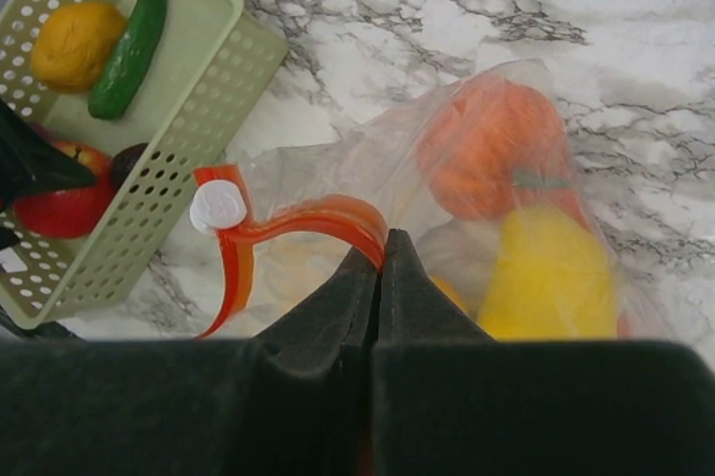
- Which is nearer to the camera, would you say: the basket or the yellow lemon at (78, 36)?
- Closer: the basket
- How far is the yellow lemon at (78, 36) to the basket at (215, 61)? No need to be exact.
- Roughly 163 mm.
